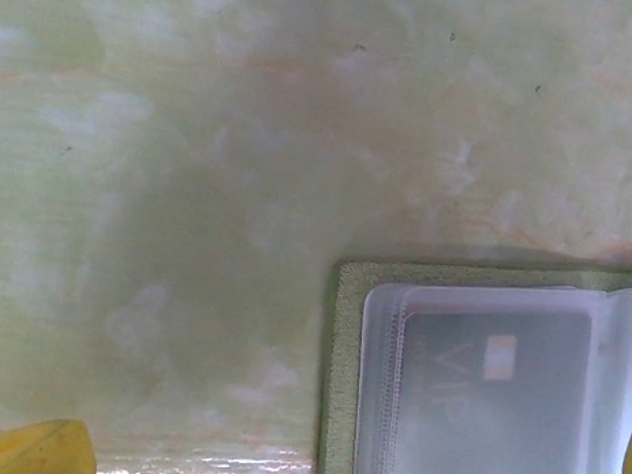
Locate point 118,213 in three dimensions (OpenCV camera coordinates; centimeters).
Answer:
(-3.9, -0.5, 10.9)

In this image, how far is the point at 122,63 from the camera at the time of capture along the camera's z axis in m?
0.107

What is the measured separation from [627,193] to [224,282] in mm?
118

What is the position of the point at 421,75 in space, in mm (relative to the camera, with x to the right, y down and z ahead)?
(25, -38, 127)

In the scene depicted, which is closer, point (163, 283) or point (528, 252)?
point (163, 283)

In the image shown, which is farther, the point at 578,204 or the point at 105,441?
the point at 578,204

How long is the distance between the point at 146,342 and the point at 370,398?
0.175 ft

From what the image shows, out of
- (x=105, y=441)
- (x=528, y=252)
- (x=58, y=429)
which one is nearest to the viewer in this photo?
(x=58, y=429)

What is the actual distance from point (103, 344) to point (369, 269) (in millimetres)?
60

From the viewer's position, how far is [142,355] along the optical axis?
113 mm

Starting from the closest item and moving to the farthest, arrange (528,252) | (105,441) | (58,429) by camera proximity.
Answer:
(58,429), (105,441), (528,252)

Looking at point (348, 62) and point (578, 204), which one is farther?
point (578, 204)

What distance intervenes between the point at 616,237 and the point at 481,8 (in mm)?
76

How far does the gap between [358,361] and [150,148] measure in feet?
0.220

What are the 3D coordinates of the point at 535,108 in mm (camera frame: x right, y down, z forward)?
(58, -34, 138)

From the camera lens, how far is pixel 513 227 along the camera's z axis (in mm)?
139

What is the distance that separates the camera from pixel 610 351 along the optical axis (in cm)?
14.2

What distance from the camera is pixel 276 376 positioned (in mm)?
122

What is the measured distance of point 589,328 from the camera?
0.440 feet

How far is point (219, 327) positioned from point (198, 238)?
0.020m

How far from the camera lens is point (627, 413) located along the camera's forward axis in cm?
14.4

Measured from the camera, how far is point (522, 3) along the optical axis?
135mm

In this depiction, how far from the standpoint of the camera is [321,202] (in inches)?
4.81
